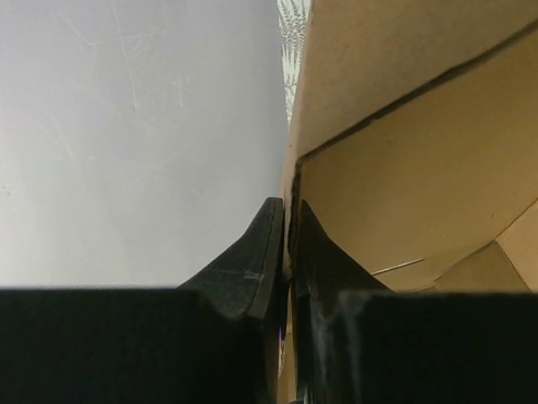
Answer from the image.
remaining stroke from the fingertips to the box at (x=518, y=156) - 6 centimeters.
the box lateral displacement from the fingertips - 11 centimeters right.
